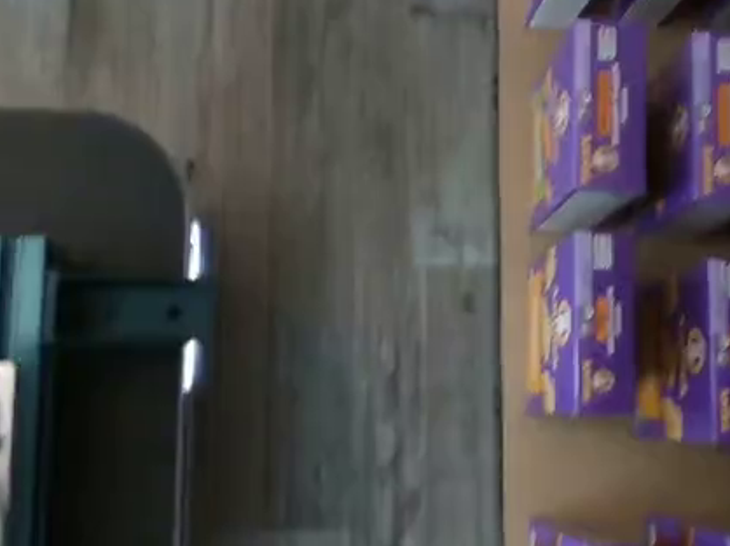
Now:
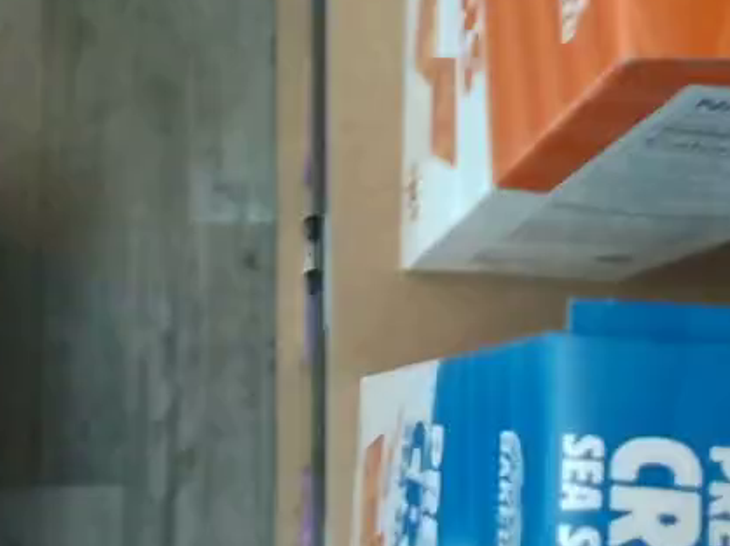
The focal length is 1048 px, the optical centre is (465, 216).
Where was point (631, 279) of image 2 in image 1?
out of view
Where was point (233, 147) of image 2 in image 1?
[452, 192]
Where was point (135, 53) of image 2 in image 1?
[359, 98]
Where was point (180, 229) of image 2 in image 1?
[403, 273]
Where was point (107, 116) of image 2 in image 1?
[333, 160]
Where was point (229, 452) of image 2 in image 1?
[451, 498]
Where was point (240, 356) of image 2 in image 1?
[460, 402]
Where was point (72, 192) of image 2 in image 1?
[301, 236]
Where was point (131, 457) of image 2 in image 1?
[359, 500]
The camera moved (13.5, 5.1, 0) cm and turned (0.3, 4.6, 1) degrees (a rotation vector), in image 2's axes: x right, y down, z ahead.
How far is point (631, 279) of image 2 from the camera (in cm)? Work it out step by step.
Same point in image 1: out of view, so can't triangulate
Estimated depth ≈ 34.1 cm
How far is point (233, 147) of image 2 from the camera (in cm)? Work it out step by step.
Same point in image 1: (452, 192)
Lens distortion: small
With the camera's turn undone = (452, 192) rotated by (-0.3, -4.6, -1) degrees = (367, 198)
Shift in x = 367 - 233 = 134 px
Pixels from centre = 367 - 465 = -98 px
Depth = (focal length · move right - pixels from centre · move ahead) / shift = (1048 · 13.5 - (-98) · 0) / 134 = (14148 - 0) / 134 = 14148 / 134 = 105.6 cm
